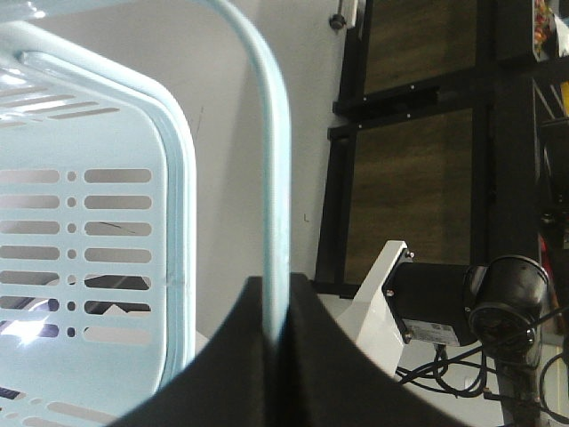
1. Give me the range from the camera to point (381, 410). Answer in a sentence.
Along the camera's viewing axis, point (381, 410) is 2.4 in out.
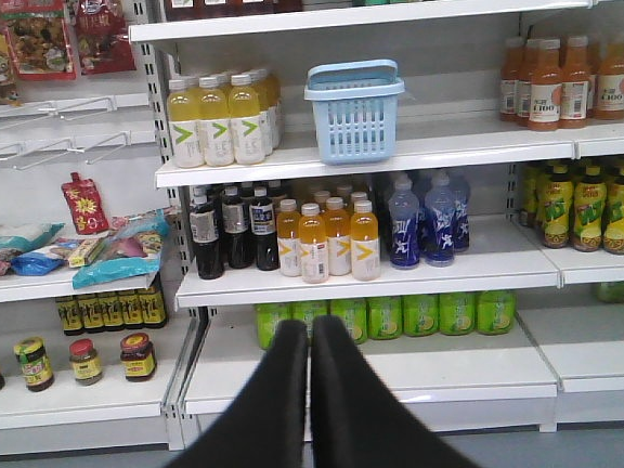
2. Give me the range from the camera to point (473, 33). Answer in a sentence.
Along the camera's viewing axis, point (473, 33) is 54.1 in out.
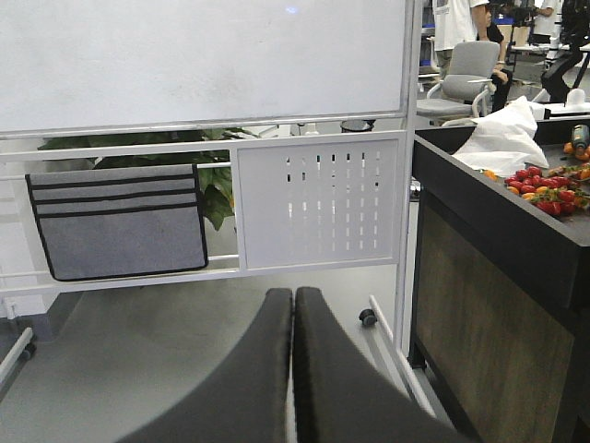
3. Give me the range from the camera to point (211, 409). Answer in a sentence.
Along the camera's viewing axis, point (211, 409) is 2.6 in out.
